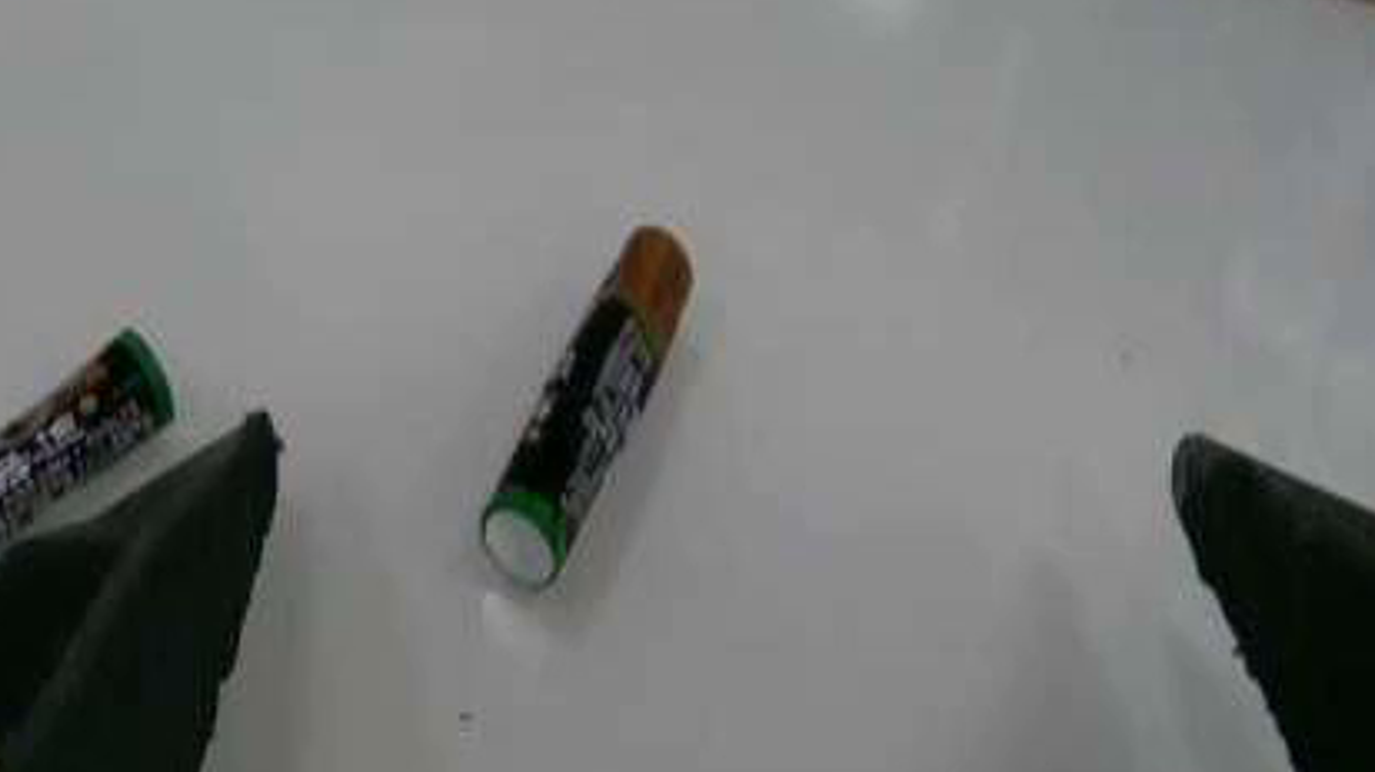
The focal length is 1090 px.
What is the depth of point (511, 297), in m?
0.132
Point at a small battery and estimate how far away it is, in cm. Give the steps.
Position in the image: (594, 397)
Endpoints: (503, 575), (674, 240)
Size in the image = sqrt((674 - 503)^2 + (575 - 240)^2) = 376 px
Physical size: about 4.1 cm
Depth = focal length * physical size / size in the image = 1090 * 4.1 / 376 = 11.9 cm
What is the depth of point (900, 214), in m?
0.149
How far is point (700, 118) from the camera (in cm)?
15.7
